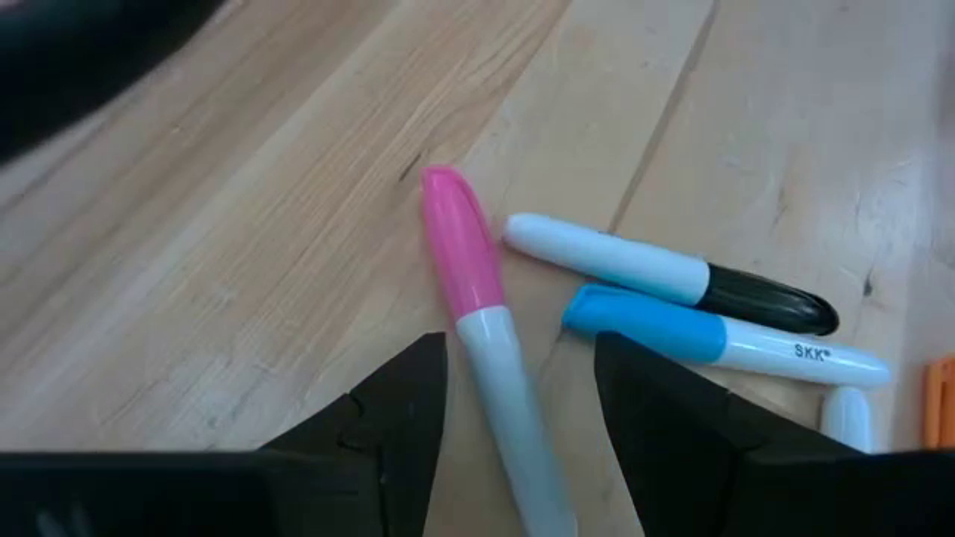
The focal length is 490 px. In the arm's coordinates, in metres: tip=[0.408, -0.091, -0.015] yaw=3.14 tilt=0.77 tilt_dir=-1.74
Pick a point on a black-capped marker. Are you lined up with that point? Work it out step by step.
Black-capped marker: at (672, 276)
Spot straight below the gripper: (525, 357)
Error right in the image ≈ 0.030 m
Error up in the image ≈ 0.015 m
Image right, in the arm's axes = (cos(yaw), sin(yaw)) = (cos(3.14), sin(3.14)) = (-1.000, 0.002)
Image up, in the arm's axes = (-sin(yaw), cos(yaw)) = (-0.002, -1.000)
Move = error right · image right + error up · image up = 0.030 · (-1.000, 0.002) + 0.015 · (-0.002, -1.000) = (-0.030, -0.015) m
Goal = tip + move = (0.408, -0.091) + (-0.030, -0.015) = (0.378, -0.106) m
Distance to move = √((-0.030)² + (-0.015)²) = 0.034 m
Lined up (within 0.02 m)? 0.034 ≥ 0.02, so no
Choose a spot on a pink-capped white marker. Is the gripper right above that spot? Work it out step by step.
Pink-capped white marker: at (475, 319)
Spot straight below the gripper: (525, 357)
Error right in the image ≈ -0.014 m
Error up in the image ≈ 0.003 m
Image right, in the arm's axes = (cos(yaw), sin(yaw)) = (cos(3.14), sin(3.14)) = (-1.000, 0.002)
Image up, in the arm's axes = (-sin(yaw), cos(yaw)) = (-0.002, -1.000)
Move = error right · image right + error up · image up = -0.014 · (-1.000, 0.002) + 0.003 · (-0.002, -1.000) = (0.014, -0.003) m
Goal = tip + move = (0.408, -0.091) + (0.014, -0.003) = (0.422, -0.094) m
Distance to move = √(0.014² + (-0.003)²) = 0.014 m
Lined up (within 0.02 m)? 0.014 < 0.02, so yes
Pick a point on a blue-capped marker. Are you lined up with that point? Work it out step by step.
Blue-capped marker: at (716, 336)
Spot straight below the gripper: (525, 357)
Error right in the image ≈ 0.038 m
Error up in the image ≈ 0.002 m
Image right, in the arm's axes = (cos(yaw), sin(yaw)) = (cos(3.14), sin(3.14)) = (-1.000, 0.002)
Image up, in the arm's axes = (-sin(yaw), cos(yaw)) = (-0.002, -1.000)
Move = error right · image right + error up · image up = 0.038 · (-1.000, 0.002) + 0.002 · (-0.002, -1.000) = (-0.038, -0.002) m
Goal = tip + move = (0.408, -0.091) + (-0.038, -0.002) = (0.370, -0.093) m
Distance to move = √((-0.038)² + (-0.002)²) = 0.038 m
Lined up (within 0.02 m)? 0.038 ≥ 0.02, so no
